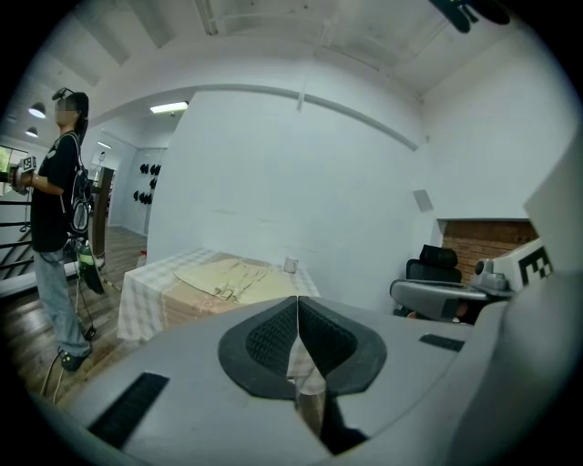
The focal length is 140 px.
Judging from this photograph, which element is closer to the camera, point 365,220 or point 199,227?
point 199,227

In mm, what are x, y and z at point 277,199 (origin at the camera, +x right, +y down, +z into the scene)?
(-102, -215, 913)

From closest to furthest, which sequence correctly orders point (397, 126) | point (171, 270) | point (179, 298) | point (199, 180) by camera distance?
point (179, 298) → point (171, 270) → point (199, 180) → point (397, 126)

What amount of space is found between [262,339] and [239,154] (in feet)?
3.534

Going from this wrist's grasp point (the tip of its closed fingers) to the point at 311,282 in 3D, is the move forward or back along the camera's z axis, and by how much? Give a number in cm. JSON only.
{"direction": "forward", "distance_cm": 63.1}

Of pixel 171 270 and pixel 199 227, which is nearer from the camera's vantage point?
pixel 171 270

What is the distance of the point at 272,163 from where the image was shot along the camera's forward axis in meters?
0.896

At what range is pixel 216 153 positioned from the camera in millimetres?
854

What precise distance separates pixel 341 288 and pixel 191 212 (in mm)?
1261

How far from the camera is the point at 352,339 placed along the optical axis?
0.052 m

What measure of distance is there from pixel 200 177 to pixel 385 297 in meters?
1.825

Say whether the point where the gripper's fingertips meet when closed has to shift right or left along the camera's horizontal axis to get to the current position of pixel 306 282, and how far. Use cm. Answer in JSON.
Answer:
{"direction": "right", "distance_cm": 6.9}

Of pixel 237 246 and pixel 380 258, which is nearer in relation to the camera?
pixel 237 246

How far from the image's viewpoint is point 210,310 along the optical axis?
1.093 ft

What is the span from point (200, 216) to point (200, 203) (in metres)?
0.092

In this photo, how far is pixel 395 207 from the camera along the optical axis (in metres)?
1.001

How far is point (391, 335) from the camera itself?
45 millimetres

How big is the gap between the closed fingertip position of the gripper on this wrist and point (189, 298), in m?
0.439

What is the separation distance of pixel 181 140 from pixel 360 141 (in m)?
1.470

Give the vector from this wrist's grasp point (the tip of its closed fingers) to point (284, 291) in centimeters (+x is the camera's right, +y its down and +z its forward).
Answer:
(-4.2, 20.8, 45.3)

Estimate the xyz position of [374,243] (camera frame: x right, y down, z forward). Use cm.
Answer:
(65.6, 9.7, 99.6)

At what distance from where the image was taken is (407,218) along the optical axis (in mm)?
1019

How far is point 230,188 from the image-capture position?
88.0 cm

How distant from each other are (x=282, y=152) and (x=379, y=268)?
3.883 ft

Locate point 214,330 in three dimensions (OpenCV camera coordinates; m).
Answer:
(-0.039, 0.050, 0.054)

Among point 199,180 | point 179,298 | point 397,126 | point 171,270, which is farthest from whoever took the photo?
point 397,126

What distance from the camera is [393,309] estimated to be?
105.7 centimetres
